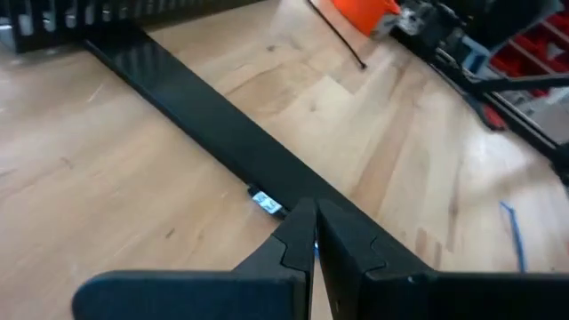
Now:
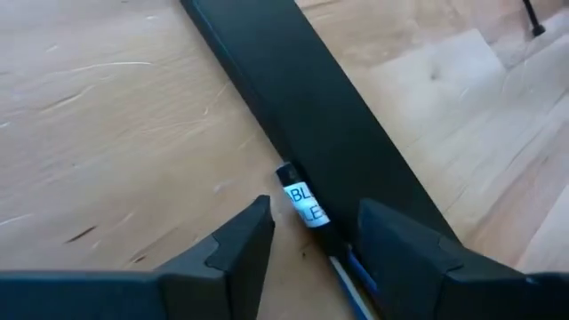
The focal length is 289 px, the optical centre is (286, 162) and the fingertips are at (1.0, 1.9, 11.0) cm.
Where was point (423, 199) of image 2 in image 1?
[326, 186]
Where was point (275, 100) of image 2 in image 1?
[232, 152]
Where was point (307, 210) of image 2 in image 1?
[269, 204]
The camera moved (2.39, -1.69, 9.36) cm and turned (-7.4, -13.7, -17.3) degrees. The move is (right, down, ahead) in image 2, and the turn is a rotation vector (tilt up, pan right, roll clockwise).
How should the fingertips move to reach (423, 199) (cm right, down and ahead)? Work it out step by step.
Same point in image 1: (326, 186)
Lens distortion: small
Without the rotation = (326, 186) rotated by (7.4, 13.7, 17.3) degrees = (395, 172)
Shift in x = 395 - 423 = -28 px
Pixels from centre = 395 - 286 = 109 px
Depth = (focal length · move right - pixels from centre · move ahead) / shift = (289 · 2.39 - 109 · 9.36) / (-28) = (690.71 - 1020.24) / (-28) = -329.53 / (-28) = 11.8 cm
Right of the camera = (x - centre x) · depth / focal length = (423 - 286) · 11.8 / 289 = 5.6 cm
Down from the camera = (y - centre y) · depth / focal length = (199 - 162) · 11.8 / 289 = 1.5 cm
Offset = (right, down, depth) - fingertips = (5.6, 1.5, 11.8) - (1.0, 1.9, 11.0) = (4.6, -0.4, 0.8) cm
Would closing now pinch that exact spot? maybe
